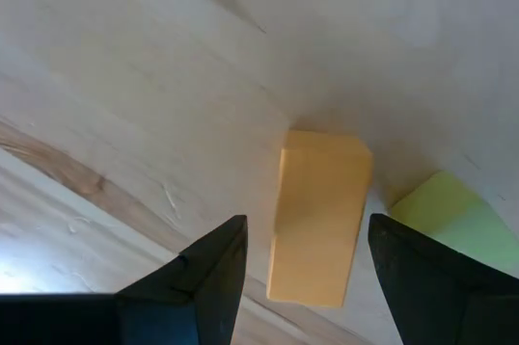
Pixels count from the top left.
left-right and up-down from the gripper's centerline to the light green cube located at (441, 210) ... 5.0cm right, 0.2cm up
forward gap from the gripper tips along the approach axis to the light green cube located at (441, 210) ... 1.2cm
